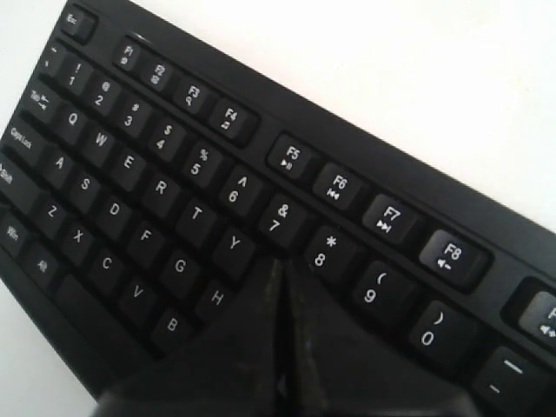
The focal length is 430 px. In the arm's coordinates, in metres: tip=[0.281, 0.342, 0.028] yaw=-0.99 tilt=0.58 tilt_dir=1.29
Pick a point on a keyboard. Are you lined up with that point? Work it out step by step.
Keyboard: at (161, 167)
Going straight down, the gripper lands at: (304, 300)
Offset right in the picture: about -0.061 m
Offset up in the picture: about 0.046 m
Picture right, in the arm's axes = (cos(yaw), sin(yaw)) = (cos(-0.99), sin(-0.99)) = (0.549, -0.836)
Picture up, in the arm's axes = (-sin(yaw), cos(yaw)) = (0.836, 0.549)
Move = offset right * picture right + offset up * picture up = -0.061 * (0.549, -0.836) + 0.046 * (0.836, 0.549) = (0.005, 0.076) m
Target = tip + move = (0.281, 0.342) + (0.005, 0.076) = (0.286, 0.418) m
Length of the move = sqrt(0.005^2 + 0.076^2) = 0.076 m
Lined up (within 0.02 m)? 0.076 >= 0.02, so no
